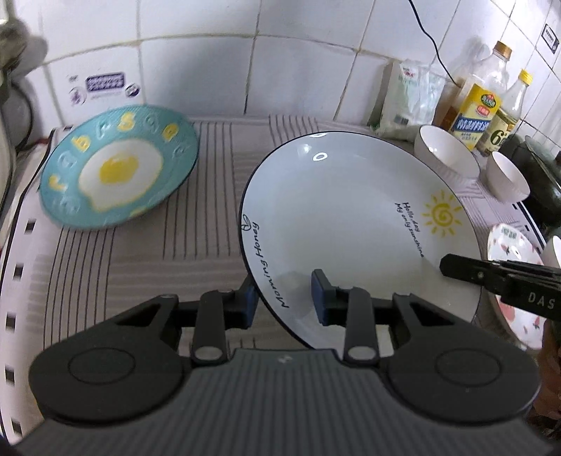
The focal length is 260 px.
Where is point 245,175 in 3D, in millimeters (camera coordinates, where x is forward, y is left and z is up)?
(298, 41, 50)

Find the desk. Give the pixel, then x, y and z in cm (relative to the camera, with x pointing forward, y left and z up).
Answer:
(210, 196), at (27.1, 7.4, 2.4)

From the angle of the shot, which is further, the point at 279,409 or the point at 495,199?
the point at 495,199

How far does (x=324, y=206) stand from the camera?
0.663 feet

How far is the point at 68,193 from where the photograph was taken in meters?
0.23

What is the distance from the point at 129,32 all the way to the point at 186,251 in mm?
283

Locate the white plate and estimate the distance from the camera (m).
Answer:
(350, 224), 0.202 m

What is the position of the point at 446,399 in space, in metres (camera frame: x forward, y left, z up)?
(0.039, -0.036, -0.040)

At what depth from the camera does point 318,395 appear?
4.7 cm

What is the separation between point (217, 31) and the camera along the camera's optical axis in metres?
0.26

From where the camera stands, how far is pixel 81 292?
179 mm

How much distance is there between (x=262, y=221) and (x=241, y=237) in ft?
0.08

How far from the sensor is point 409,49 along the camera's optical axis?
317 millimetres

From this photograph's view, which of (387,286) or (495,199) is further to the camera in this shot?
(495,199)

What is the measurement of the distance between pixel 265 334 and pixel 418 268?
135 millimetres

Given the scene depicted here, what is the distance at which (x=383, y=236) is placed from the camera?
0.665 feet

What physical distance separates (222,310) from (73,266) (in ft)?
0.69

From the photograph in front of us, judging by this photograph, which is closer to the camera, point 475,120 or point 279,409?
point 279,409

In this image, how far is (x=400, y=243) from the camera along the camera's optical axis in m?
0.20
